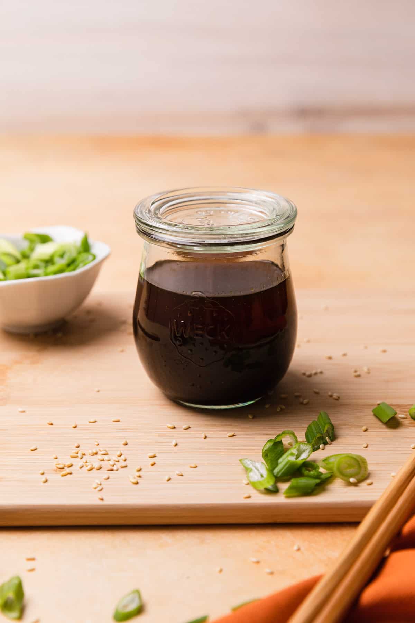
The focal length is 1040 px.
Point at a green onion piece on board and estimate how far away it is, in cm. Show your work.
Location: (257, 473)
Opposite edges: (239, 458), (271, 486)
Span in the image = √((271 - 239)² + (486 - 458)²) = 43 px
True span ≈ 1.6 cm
Distance from the camera = focal length × true span / span in the image = 1040 × 1.6 / 43 = 38.7 cm
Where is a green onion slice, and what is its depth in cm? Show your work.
Location: (347, 467)
Opposite edges: (320, 461), (368, 470)
Span in the image = √((368 - 320)² + (470 - 461)²) = 49 px
True span ≈ 1.9 cm
Distance from the camera = focal length × true span / span in the image = 1040 × 1.9 / 49 = 40.3 cm
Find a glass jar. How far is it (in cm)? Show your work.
Location: (215, 293)
Opposite edges: (215, 189), (215, 407)
Span in the image = 407 - 189 = 218 px
True span ≈ 9.1 cm
Distance from the camera = focal length × true span / span in the image = 1040 × 9.1 / 218 = 43.4 cm
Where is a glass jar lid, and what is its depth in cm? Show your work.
Location: (213, 216)
Opposite edges: (135, 218), (295, 215)
Span in the image = √((295 - 135)² + (218 - 215)²) = 160 px
True span ≈ 6.9 cm
Distance from the camera = focal length × true span / span in the image = 1040 × 6.9 / 160 = 44.9 cm
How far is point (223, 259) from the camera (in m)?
0.426
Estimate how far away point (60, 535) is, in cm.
38.9
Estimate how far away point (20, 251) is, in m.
0.555
